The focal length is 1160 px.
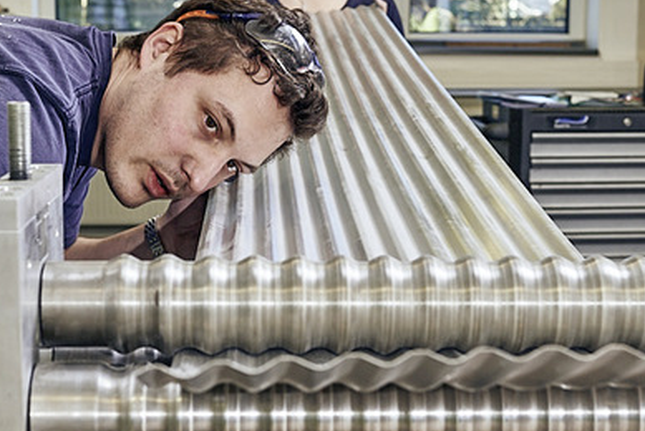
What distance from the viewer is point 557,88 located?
4885 millimetres

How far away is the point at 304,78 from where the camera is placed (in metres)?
1.14

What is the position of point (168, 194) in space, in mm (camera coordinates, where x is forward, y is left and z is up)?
(1163, 155, 21)

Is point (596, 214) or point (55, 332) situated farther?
point (596, 214)

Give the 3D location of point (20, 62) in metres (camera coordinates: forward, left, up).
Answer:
(0.96, 0.25, 0.13)

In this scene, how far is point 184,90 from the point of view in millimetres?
1107

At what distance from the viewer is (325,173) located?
1261mm

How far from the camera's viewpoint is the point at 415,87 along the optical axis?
163 cm

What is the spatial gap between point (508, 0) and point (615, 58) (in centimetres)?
53

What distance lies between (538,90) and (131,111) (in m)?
3.93

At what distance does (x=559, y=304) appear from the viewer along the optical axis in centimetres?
73

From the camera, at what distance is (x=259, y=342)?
719mm

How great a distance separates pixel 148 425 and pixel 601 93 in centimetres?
436

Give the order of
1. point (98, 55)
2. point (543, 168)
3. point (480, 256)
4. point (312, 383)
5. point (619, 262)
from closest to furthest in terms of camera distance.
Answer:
point (312, 383) → point (619, 262) → point (480, 256) → point (98, 55) → point (543, 168)

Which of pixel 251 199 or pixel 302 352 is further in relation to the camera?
pixel 251 199

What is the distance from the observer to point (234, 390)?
70 centimetres

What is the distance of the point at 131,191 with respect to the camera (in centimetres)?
116

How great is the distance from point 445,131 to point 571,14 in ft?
12.4

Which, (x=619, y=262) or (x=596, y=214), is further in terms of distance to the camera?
(x=596, y=214)

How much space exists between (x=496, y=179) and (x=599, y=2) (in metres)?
3.87

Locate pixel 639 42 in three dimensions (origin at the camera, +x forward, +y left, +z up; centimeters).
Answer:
(488, -132, 72)

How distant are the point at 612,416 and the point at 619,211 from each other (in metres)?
2.46

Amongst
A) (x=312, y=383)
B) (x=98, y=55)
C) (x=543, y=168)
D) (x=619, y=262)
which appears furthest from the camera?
(x=543, y=168)
